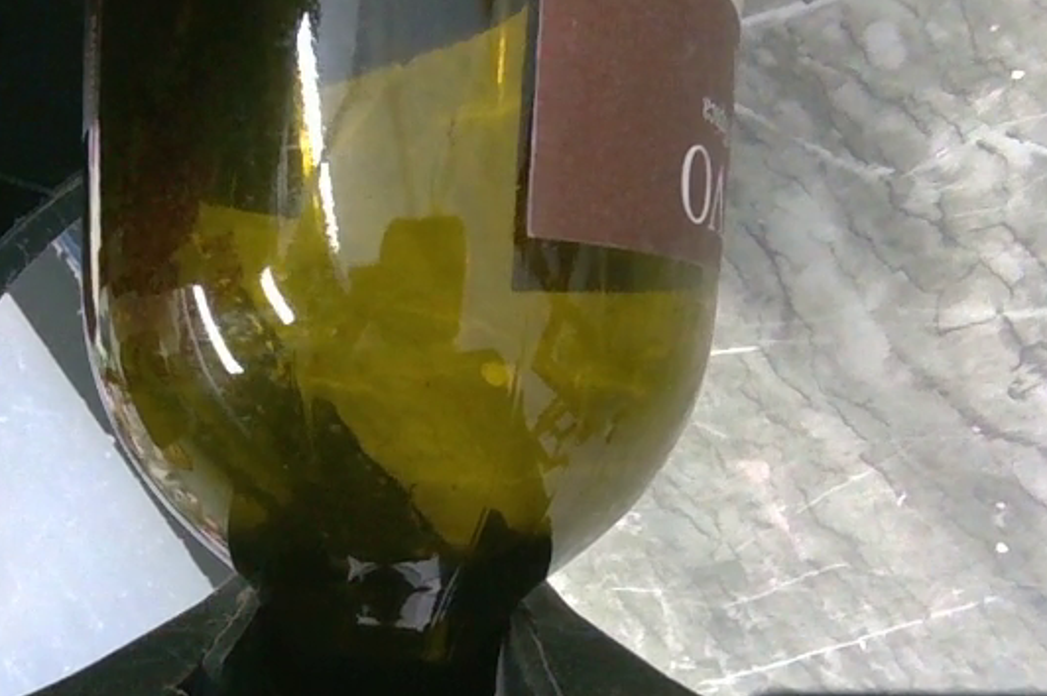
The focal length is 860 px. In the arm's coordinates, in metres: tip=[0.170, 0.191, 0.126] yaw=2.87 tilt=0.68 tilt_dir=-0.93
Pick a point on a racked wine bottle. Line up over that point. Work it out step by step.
Racked wine bottle: pixel (408, 221)
Going straight down, the gripper lands at: (637, 352)
Offset right in the image ~ 0.029 m, after correcting for the viewing angle (in raw pixels, the point is left of the landing spot)
Offset up in the image ~ 0.067 m
Image right, in the arm's axes = (cos(yaw), sin(yaw)) = (cos(2.87), sin(2.87)) = (-0.963, 0.268)
Image up, in the arm's axes = (-sin(yaw), cos(yaw)) = (-0.268, -0.963)
Move = offset right * image right + offset up * image up = 0.029 * (-0.963, 0.268) + 0.067 * (-0.268, -0.963) = (-0.046, -0.057) m
Target = tip + move = (0.170, 0.191) + (-0.046, -0.057) = (0.124, 0.134) m
Distance to move = sqrt((-0.046)**2 + (-0.057)**2) = 0.073 m
Lined up before moving (within 0.02 m)? 0.073 >= 0.02, so no
